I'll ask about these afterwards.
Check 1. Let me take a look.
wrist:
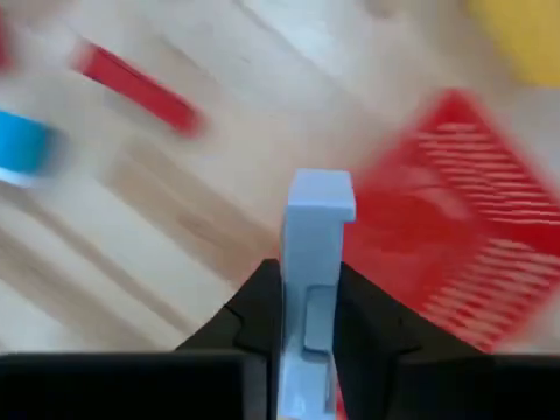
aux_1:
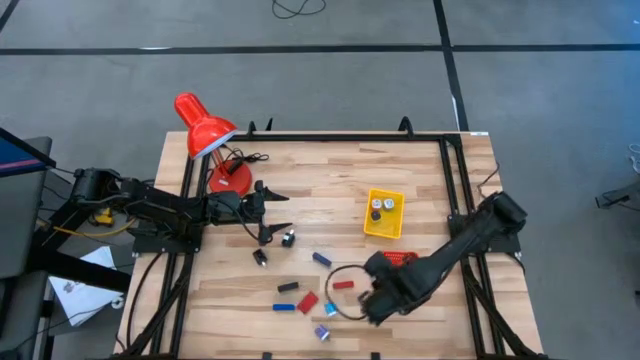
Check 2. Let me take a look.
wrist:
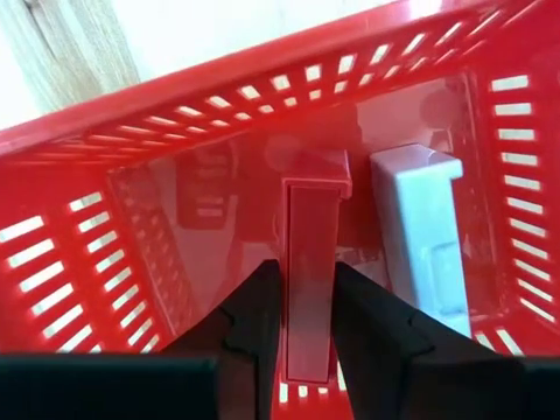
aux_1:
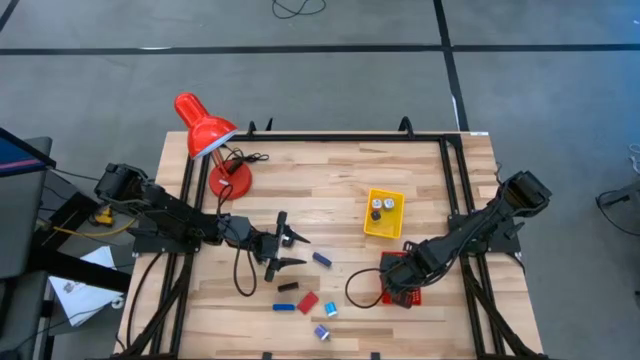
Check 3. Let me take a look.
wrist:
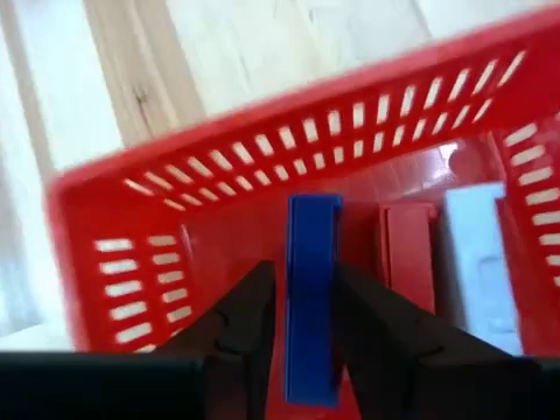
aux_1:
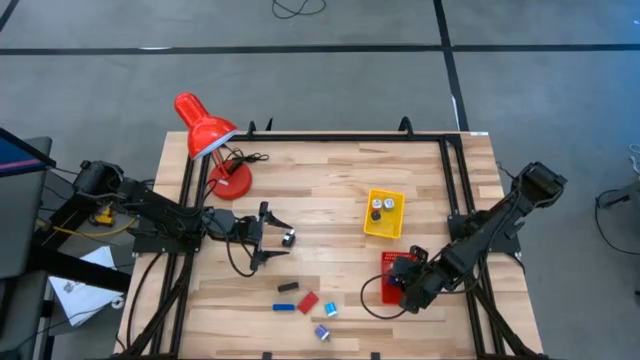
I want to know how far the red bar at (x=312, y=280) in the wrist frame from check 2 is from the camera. 0.09 metres.
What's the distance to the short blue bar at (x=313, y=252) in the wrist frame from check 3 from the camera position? 0.10 metres.
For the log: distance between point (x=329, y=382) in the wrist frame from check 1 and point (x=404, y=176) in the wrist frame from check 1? 0.16 metres.
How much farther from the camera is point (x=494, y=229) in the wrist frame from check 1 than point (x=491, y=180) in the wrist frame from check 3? 0.10 metres.
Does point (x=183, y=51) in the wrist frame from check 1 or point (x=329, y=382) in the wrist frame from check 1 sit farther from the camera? Point (x=183, y=51) in the wrist frame from check 1.
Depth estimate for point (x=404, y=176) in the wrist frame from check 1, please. 0.23 metres.
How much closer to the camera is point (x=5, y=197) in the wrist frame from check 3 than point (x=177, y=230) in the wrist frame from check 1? 0.06 metres.
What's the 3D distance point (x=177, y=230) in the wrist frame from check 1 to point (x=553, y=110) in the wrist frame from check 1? 0.24 metres.
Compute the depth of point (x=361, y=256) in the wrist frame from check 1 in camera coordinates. 0.24 metres.
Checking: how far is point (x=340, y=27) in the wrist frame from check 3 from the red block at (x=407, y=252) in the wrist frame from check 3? 0.10 metres.
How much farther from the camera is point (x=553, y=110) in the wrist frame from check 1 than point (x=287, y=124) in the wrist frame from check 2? 0.11 metres.
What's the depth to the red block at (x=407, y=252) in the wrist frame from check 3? 0.11 metres.
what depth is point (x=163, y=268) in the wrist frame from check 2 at 0.14 metres.
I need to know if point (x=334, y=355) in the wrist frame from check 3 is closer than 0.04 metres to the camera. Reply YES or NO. NO.
